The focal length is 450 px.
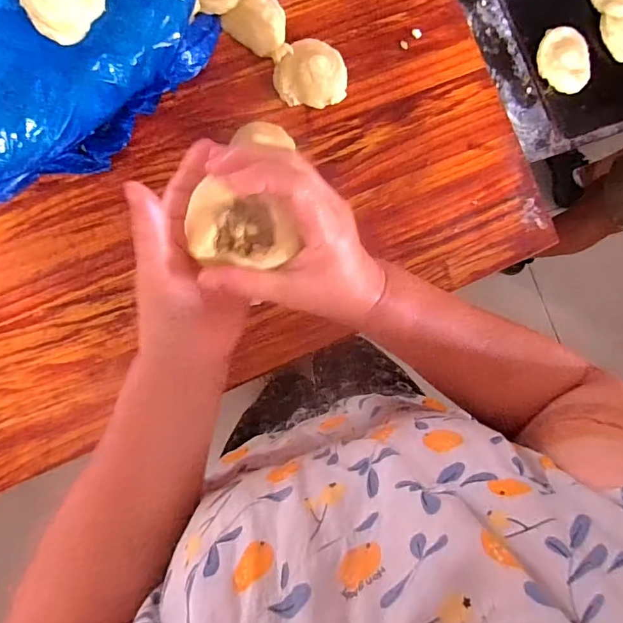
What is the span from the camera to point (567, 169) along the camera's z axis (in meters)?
1.264

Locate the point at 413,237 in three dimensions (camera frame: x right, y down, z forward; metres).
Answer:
(0.129, -0.096, 0.548)

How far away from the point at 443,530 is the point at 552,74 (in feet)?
2.036

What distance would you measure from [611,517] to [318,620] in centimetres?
14.4

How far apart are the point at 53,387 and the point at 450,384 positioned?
442 mm

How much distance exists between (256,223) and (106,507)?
0.200 metres

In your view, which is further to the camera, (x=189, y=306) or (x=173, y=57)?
(x=173, y=57)

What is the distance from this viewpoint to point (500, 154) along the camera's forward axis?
55.0cm

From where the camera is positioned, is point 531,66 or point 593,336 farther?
point 593,336

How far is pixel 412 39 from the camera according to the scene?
1.755ft

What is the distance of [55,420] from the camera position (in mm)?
544

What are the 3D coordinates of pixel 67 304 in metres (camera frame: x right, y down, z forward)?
(-0.279, -0.013, 0.530)

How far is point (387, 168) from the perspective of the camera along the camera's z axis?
0.544m

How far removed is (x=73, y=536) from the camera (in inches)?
11.86

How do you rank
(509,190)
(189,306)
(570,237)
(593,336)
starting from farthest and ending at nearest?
1. (593,336)
2. (570,237)
3. (509,190)
4. (189,306)

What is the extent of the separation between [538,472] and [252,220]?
22.7cm

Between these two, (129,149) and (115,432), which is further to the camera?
(129,149)

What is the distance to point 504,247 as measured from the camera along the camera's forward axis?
0.559 meters

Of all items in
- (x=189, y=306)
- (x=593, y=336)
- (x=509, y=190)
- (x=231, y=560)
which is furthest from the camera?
(x=593, y=336)

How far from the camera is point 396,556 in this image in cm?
23.4

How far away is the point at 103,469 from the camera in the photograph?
308mm

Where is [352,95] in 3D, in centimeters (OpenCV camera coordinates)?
(5.3, -27.4, 53.1)

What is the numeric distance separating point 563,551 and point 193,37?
1.880ft
